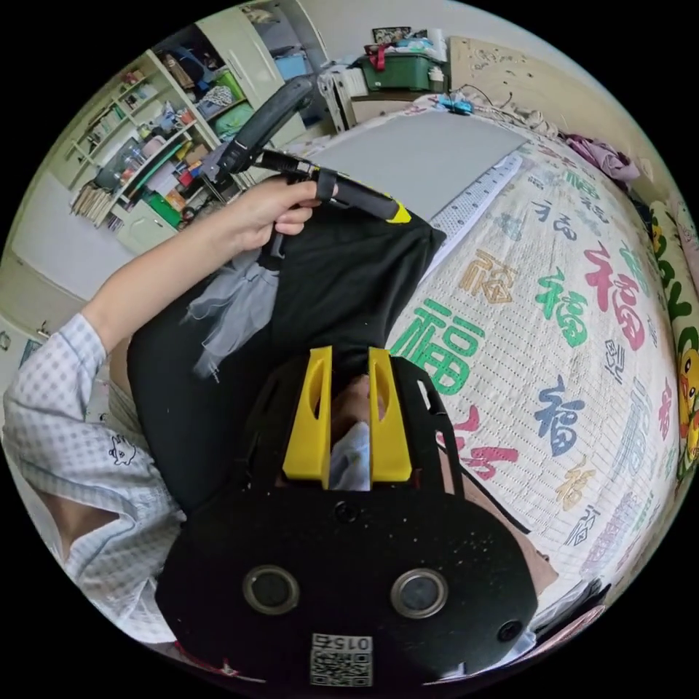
the depth at the point at (432, 253)? (Unit: inches) Digits only. 11.0
the depth at the point at (322, 328)? (Unit: inches) Digits only. 11.4
the depth at the point at (440, 353)? (Unit: inches) Digits only. 10.0
the depth at the point at (388, 333)? (Unit: inches) Digits only. 10.7
